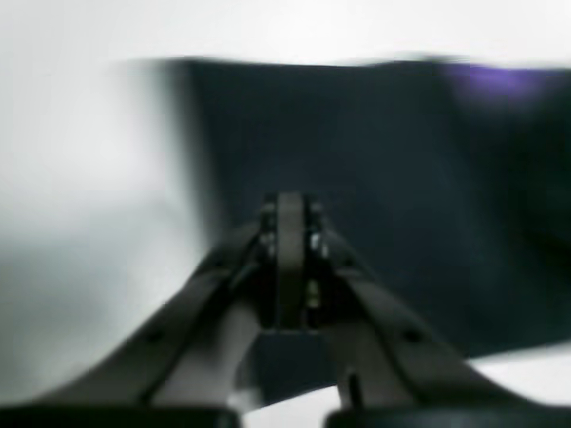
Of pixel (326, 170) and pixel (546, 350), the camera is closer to pixel (326, 170).
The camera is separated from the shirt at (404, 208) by 9 inches.
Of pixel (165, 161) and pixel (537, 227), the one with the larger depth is pixel (537, 227).
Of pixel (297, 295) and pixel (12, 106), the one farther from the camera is pixel (12, 106).
